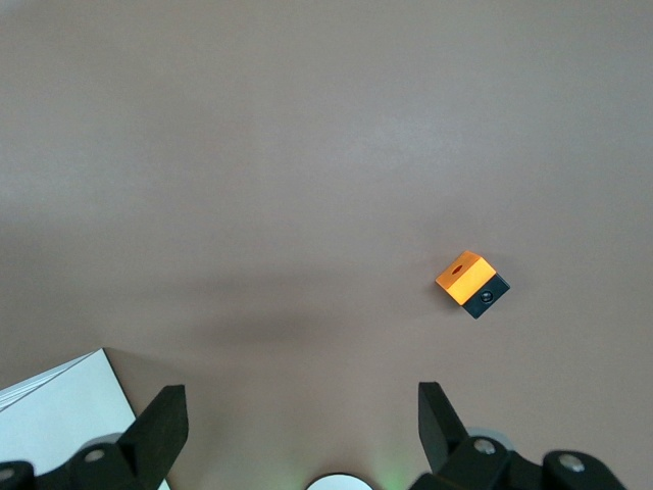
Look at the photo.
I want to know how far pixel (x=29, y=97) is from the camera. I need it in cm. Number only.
63.9

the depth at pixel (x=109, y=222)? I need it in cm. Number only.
66.2

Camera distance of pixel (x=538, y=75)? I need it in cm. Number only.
60.6

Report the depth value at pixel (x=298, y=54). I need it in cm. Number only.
61.5

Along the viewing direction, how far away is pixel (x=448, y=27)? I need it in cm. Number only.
60.2

